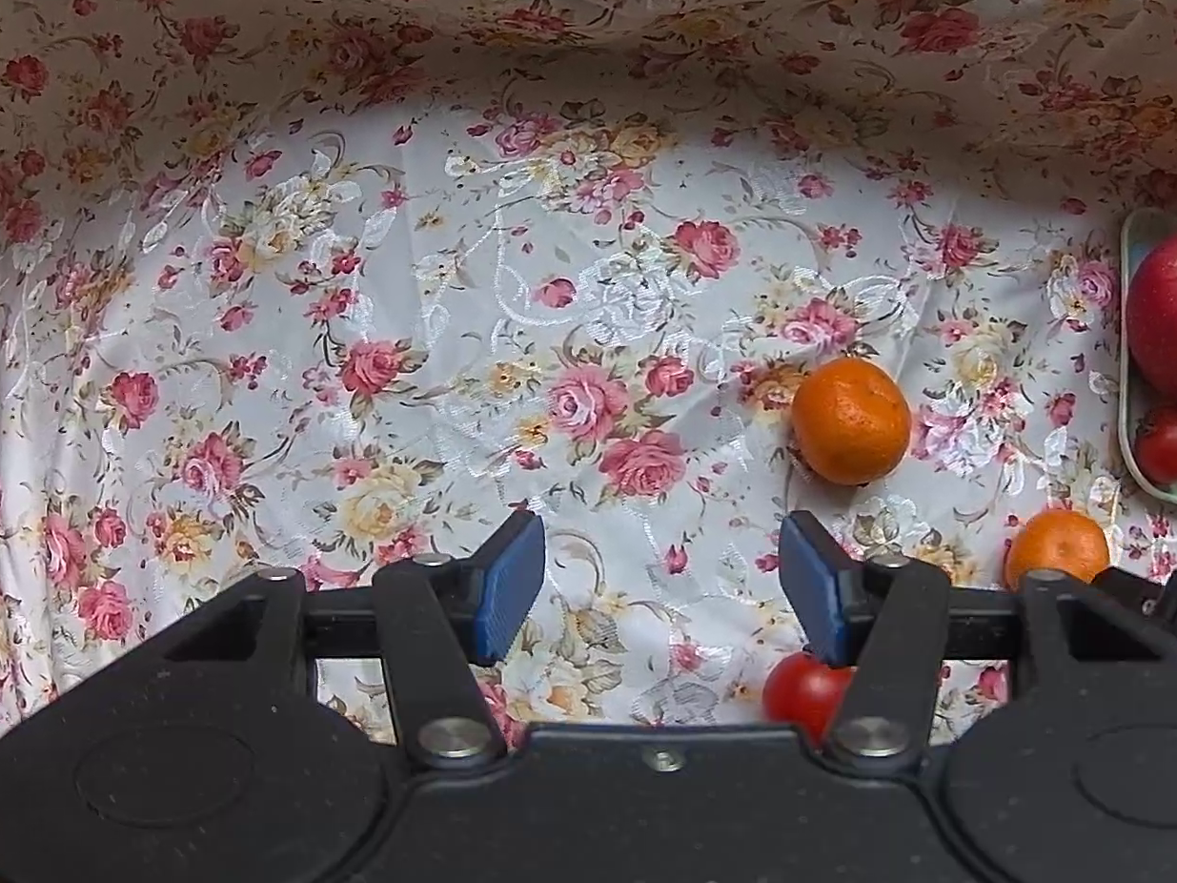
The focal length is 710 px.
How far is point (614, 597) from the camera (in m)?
0.23
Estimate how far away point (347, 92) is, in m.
0.29
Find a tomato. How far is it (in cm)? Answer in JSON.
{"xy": [801, 692], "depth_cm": 20.3}
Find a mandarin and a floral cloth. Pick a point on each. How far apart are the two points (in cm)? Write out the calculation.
Mandarin: at (853, 417), depth ≈ 22.8 cm
Floral cloth: at (403, 142), depth ≈ 28.0 cm
Gap in the image plane ≈ 20.7 cm
Depth gap = 28.0 − 22.8 = 5.2 cm
Straight-line distance = √(gap in the image plane² + depth gap²) = √(20.7² + 5.2²) = 21.3 cm
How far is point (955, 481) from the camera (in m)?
0.26
